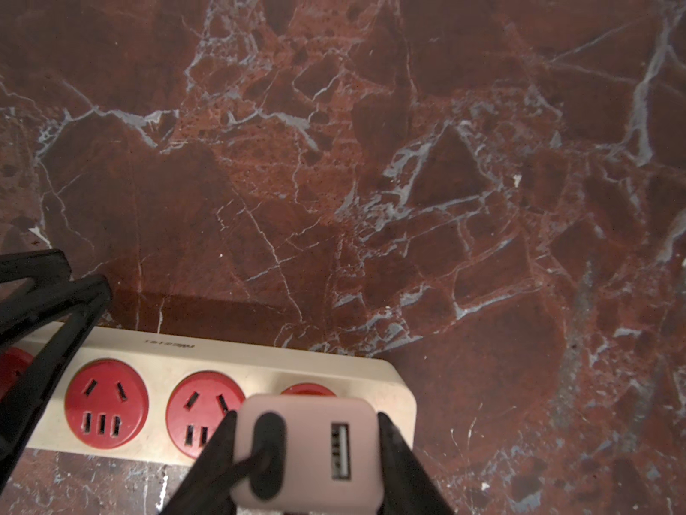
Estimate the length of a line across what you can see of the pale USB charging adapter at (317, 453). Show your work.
Real span ~ 3.9 cm
Endpoints: (234, 450), (380, 457)
Apparent span = sqrt((380 - 234)**2 + (457 - 450)**2) = 146 px
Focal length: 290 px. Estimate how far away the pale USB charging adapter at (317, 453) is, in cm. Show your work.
Depth = focal length * real span / apparent span = 290 * 3.9 / 146 = 7.7 cm
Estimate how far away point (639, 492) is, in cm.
16.0
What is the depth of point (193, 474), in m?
0.069
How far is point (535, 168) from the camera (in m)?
0.159
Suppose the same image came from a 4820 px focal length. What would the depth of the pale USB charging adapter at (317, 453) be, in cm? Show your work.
Depth = focal length * real span / apparent span = 4820 * 3.9 / 146 = 128.8 cm
